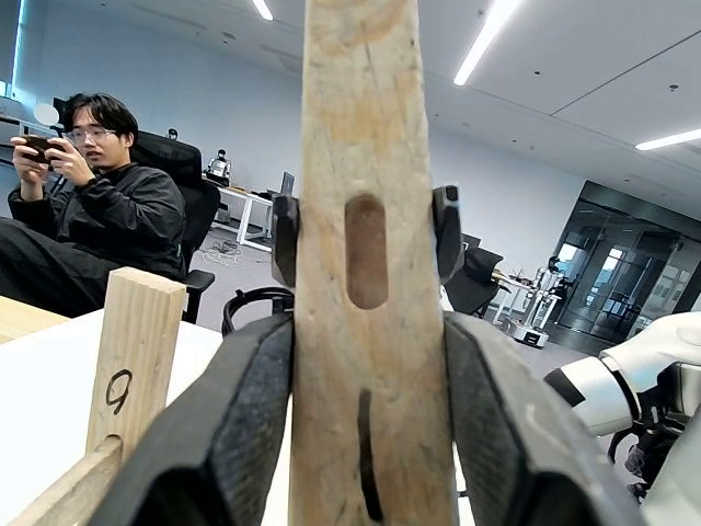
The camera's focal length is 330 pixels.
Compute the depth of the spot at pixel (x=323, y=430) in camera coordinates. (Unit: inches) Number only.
3.2
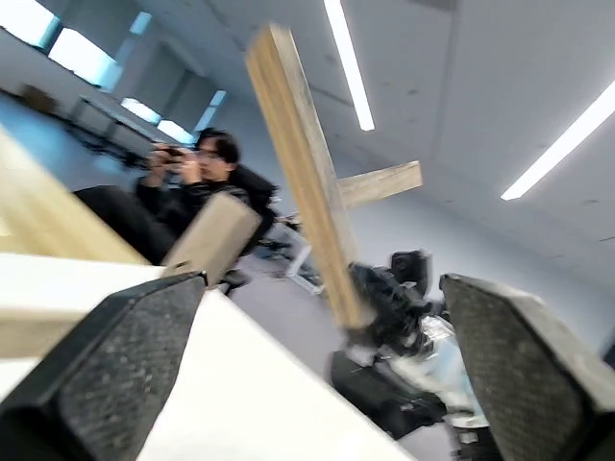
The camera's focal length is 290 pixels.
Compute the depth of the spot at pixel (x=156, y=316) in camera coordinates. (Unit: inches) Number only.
2.6
